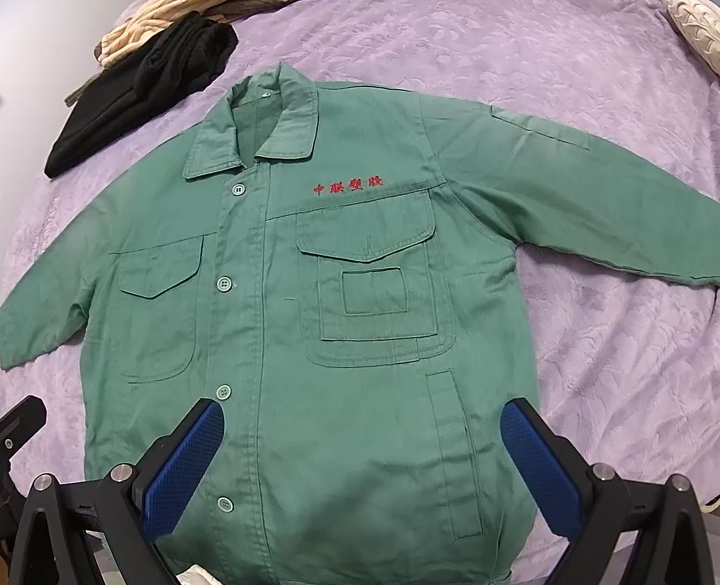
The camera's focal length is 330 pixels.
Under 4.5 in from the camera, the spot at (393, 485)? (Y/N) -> N
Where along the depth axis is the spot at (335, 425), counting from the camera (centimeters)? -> 25.1 cm
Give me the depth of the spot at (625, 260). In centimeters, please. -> 25.0 cm
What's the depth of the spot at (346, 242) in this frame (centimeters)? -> 31.2 cm
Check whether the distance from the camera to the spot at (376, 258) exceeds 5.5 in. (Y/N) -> Y
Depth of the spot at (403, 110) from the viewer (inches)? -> 13.0 in
